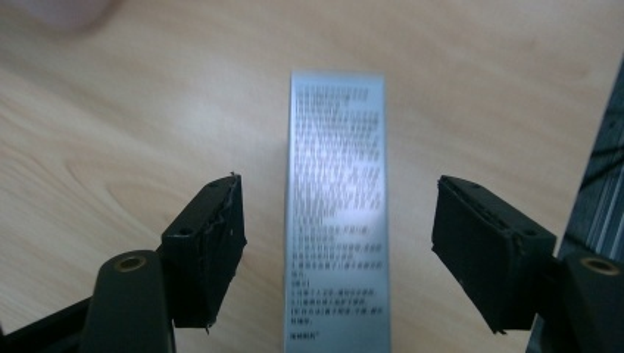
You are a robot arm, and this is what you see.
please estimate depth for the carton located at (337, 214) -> About 10.6 cm
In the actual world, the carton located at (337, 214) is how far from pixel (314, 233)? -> About 1.0 cm
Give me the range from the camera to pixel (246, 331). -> About 17.9 cm
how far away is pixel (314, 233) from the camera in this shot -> About 10.4 cm
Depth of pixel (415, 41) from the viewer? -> About 22.0 cm
